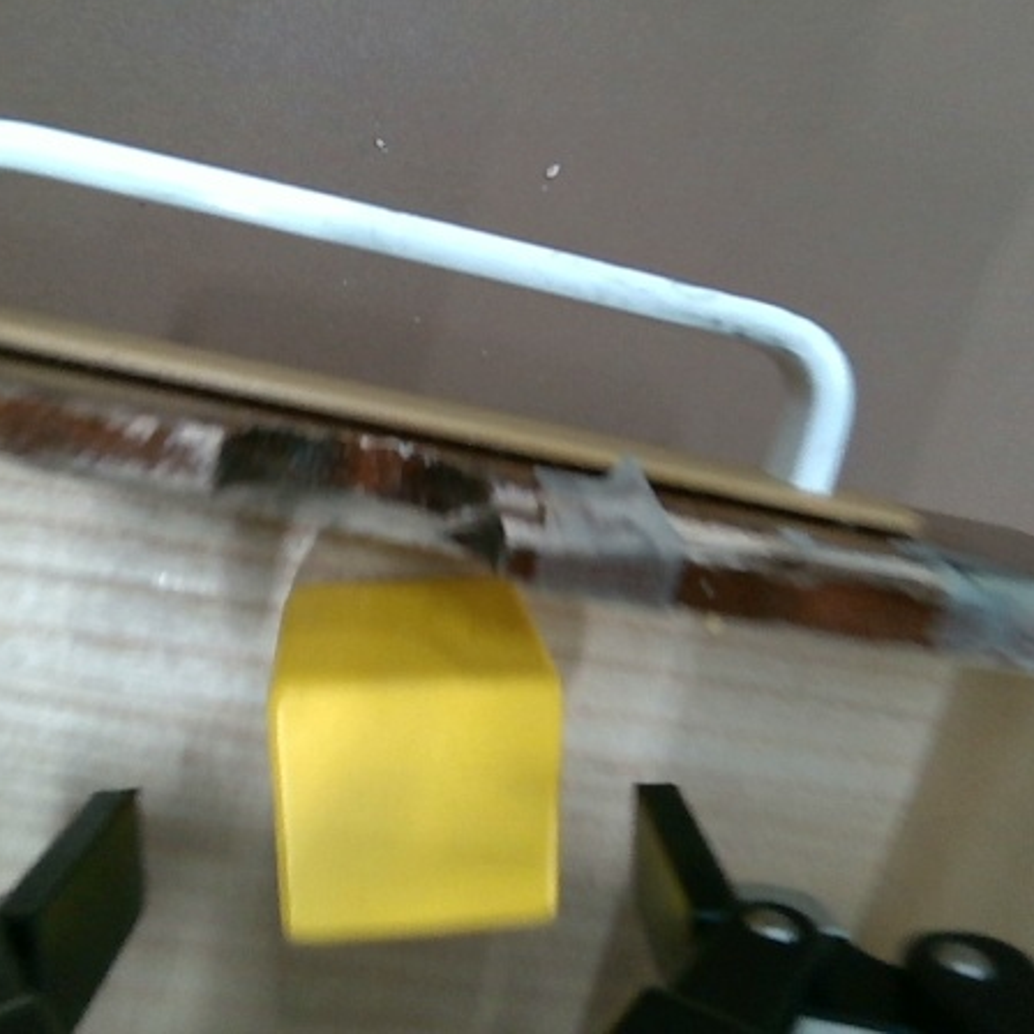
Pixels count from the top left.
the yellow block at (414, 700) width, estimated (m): 0.041
